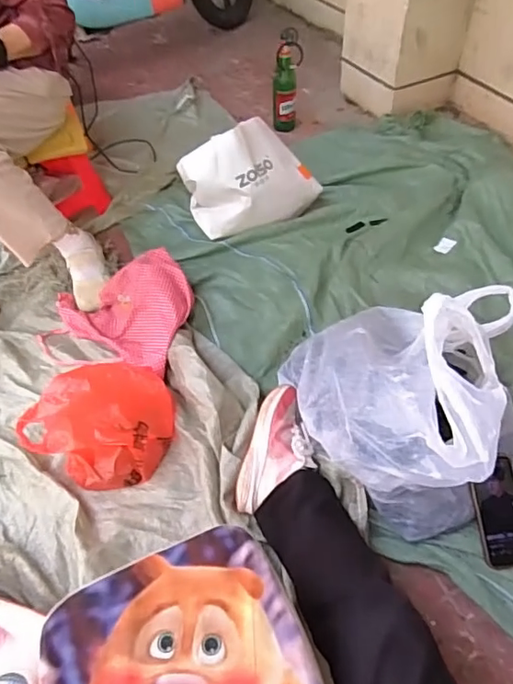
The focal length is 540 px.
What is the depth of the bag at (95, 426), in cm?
95.7
